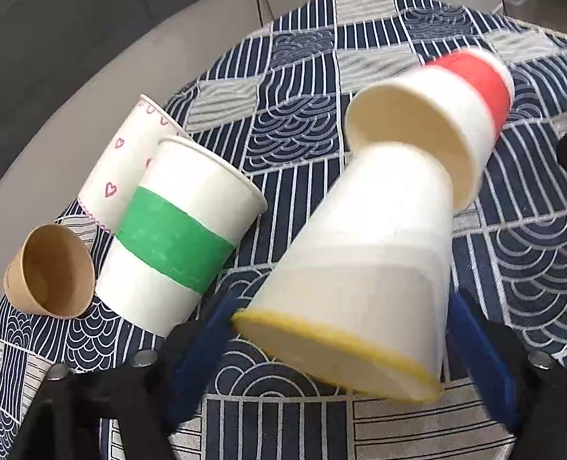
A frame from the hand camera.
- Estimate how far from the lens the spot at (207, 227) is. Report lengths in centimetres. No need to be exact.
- 16 centimetres.
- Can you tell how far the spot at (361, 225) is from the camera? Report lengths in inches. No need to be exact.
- 4 inches.
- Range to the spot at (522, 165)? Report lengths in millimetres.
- 155 millimetres.
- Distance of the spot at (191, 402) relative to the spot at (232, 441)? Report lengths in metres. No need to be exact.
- 0.08 metres.
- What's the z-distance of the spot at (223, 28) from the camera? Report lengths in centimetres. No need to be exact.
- 78 centimetres.
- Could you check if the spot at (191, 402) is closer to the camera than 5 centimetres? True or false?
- False.
